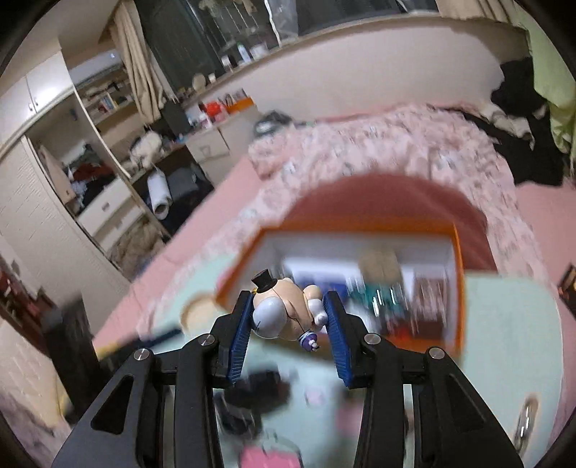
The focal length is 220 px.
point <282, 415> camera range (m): 0.171
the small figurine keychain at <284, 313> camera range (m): 0.107
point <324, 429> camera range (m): 0.147
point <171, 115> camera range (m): 1.486
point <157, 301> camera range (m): 0.480
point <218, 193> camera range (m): 1.087
